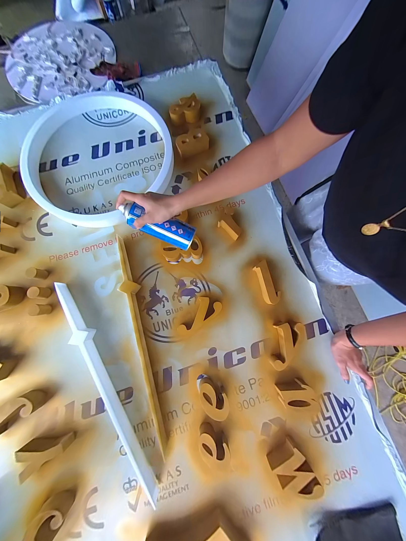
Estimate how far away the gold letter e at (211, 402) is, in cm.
45.6
